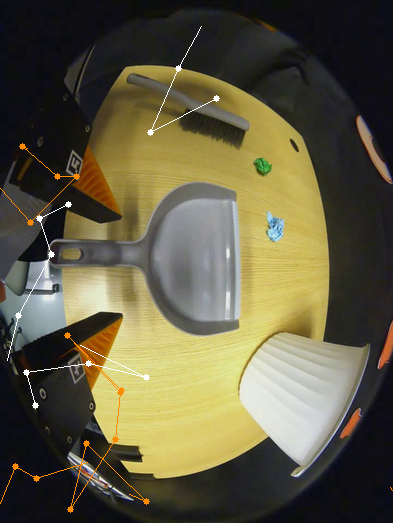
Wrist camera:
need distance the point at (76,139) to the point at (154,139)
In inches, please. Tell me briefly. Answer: My estimate is 7.4 inches.
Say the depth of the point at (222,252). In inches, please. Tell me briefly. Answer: 8.6 inches or so.
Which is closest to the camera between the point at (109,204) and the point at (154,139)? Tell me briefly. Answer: Looks like the point at (109,204).
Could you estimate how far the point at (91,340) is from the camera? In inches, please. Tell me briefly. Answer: It's about 3.4 inches away.
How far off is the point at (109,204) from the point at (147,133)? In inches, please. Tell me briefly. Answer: Just about 6.6 inches.
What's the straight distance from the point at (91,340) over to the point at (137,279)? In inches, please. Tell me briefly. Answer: About 4.3 inches.
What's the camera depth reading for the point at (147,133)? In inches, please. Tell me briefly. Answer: Maybe 8.0 inches.
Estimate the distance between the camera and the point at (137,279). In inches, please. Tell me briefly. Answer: Somewhere near 7.6 inches.
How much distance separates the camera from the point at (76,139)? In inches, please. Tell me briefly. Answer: Approximately 2.2 inches.
